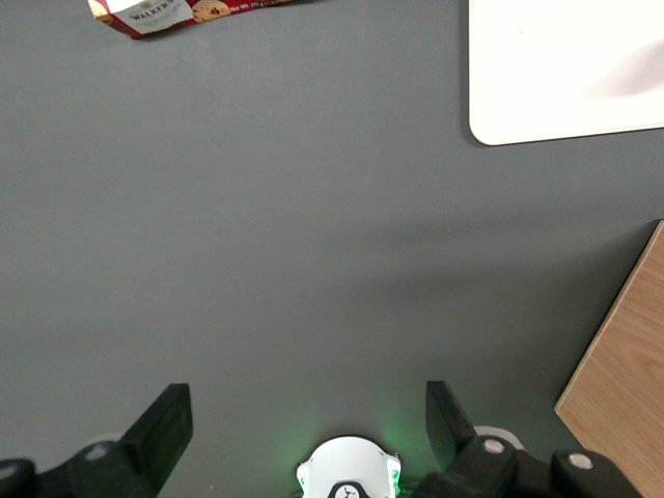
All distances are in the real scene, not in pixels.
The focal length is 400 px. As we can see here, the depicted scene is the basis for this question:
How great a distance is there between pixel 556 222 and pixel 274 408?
53.7 cm

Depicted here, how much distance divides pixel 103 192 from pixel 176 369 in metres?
0.300

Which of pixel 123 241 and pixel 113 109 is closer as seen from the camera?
pixel 113 109

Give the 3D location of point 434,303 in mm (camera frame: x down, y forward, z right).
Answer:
(76, 625, 154)

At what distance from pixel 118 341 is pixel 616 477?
691 mm

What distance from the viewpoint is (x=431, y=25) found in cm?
50.6

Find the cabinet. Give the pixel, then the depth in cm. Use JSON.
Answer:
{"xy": [623, 363], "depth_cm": 56.6}

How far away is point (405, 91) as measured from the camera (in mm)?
529

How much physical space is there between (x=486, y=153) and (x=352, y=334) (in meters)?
0.335

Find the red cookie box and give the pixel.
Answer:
(177,14)

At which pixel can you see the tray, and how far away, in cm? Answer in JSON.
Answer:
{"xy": [540, 84], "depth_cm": 52.6}

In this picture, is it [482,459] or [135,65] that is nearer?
[482,459]

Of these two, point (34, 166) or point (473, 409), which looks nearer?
point (34, 166)

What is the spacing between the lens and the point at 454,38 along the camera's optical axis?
20.10 inches

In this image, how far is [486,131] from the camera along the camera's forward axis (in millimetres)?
543

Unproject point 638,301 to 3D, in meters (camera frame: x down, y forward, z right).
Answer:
(0.067, 0.575, 0.437)

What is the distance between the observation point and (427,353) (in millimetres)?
653

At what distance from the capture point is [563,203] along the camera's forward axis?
0.578 metres

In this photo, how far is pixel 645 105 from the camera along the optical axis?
1.756 ft

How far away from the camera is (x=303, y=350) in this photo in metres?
0.649
